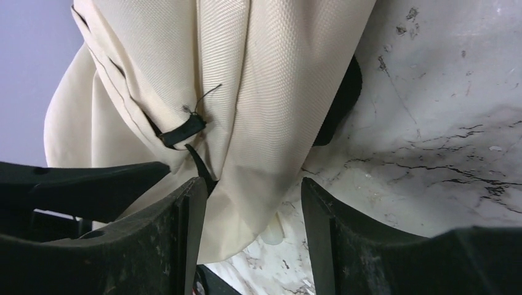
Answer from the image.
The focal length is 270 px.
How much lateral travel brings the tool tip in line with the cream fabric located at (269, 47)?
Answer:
0.8 cm to the right
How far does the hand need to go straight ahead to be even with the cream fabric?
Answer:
0.7 cm
